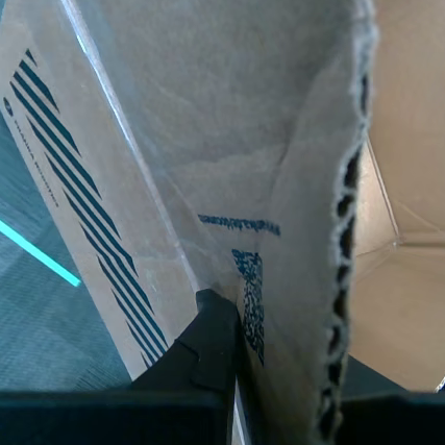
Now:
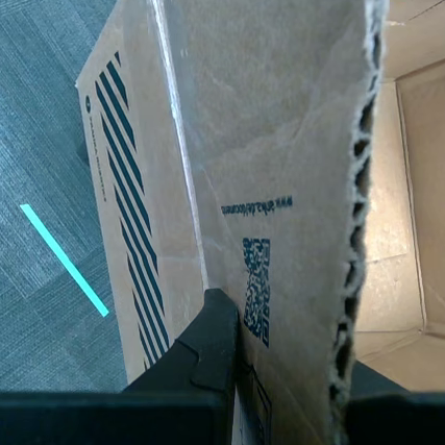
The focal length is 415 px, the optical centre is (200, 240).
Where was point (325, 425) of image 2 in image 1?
on the gripper
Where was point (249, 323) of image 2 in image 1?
on the gripper
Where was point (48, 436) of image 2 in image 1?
on the gripper
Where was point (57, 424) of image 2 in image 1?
on the gripper
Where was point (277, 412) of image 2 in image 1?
on the gripper
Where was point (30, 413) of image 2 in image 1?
on the gripper
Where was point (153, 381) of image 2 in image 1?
on the gripper
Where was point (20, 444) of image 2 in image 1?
on the gripper
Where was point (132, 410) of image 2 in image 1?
on the gripper
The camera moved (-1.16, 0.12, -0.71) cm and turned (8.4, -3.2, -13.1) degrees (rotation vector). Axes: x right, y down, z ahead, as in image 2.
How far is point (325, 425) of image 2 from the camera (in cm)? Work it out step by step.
In image 1: it moves with the camera, so can't triangulate
Estimated depth: about 5.3 cm
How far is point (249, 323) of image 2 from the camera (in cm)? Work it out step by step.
In image 1: it moves with the camera, so can't triangulate
Estimated depth: about 8.4 cm
